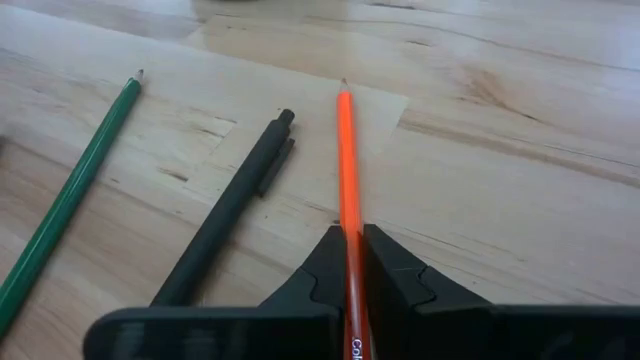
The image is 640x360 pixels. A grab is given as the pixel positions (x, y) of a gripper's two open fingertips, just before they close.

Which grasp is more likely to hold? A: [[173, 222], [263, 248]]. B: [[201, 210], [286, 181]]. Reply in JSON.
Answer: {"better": "A", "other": "slips"}

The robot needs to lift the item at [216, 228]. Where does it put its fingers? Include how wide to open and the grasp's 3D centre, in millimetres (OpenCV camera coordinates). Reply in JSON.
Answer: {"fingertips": [[209, 182], [282, 209]], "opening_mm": 35, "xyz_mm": [-30, 6, 128]}

